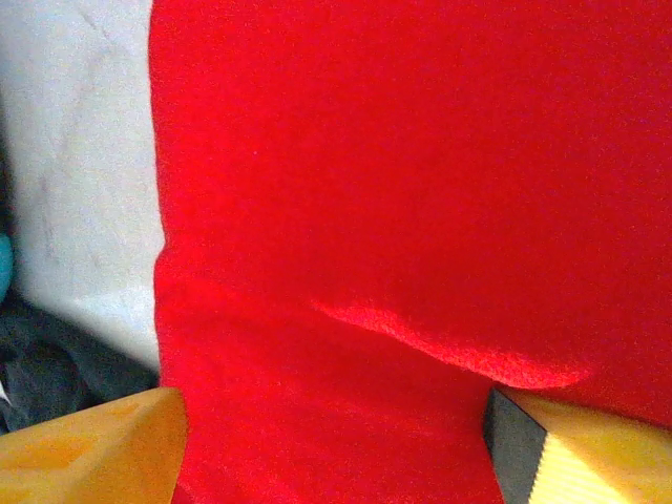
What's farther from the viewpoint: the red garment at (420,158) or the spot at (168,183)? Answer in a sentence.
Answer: Of the pair the red garment at (420,158) and the spot at (168,183), the one farther out is the spot at (168,183).
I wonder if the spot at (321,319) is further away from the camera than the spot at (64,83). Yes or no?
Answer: No
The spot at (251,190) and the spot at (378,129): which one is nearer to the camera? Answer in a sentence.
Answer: Looking at the spot at (251,190) and the spot at (378,129), the camera sits closer to the spot at (378,129).
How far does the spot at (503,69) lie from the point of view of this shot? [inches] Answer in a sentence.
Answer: The camera sees the spot at (503,69) at a depth of 3.1 inches.
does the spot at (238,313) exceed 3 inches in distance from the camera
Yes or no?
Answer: Yes
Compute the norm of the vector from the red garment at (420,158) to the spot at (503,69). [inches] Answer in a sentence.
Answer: Going straight from the red garment at (420,158) to the spot at (503,69) covers 0.9 inches.
